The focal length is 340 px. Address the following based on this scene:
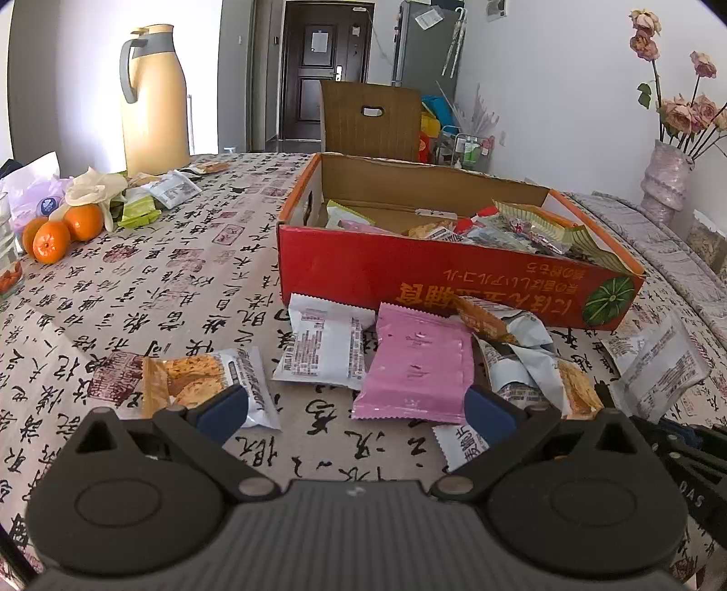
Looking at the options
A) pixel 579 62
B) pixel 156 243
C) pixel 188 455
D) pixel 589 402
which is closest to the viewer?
pixel 188 455

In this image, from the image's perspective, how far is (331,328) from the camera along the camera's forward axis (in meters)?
0.216

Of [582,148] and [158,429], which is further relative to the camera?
[582,148]

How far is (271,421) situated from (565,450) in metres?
0.141

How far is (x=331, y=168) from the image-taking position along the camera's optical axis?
15.75 inches

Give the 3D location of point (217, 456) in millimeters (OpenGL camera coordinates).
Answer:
(-32, -34, -67)

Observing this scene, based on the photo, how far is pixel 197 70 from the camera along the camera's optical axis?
1.964 m

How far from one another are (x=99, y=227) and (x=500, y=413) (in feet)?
1.486

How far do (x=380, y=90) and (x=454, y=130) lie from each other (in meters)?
1.444

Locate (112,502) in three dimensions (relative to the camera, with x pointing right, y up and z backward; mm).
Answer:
(-46, -37, -43)

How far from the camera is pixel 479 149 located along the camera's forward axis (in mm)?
1814

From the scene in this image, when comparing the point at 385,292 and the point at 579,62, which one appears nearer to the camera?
the point at 385,292

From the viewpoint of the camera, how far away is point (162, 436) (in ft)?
0.241

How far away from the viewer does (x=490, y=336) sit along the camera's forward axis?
0.678ft

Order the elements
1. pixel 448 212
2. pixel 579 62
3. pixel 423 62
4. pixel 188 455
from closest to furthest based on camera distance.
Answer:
1. pixel 188 455
2. pixel 448 212
3. pixel 579 62
4. pixel 423 62

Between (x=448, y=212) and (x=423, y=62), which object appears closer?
(x=448, y=212)

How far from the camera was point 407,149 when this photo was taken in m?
1.177

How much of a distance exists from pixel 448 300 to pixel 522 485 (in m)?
0.200

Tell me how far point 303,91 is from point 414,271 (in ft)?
15.460

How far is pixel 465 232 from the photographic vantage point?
343 mm

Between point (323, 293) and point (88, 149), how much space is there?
3.499m

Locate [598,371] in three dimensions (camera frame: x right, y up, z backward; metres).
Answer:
(0.198, -0.055, -0.224)

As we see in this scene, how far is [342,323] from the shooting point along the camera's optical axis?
22.1cm
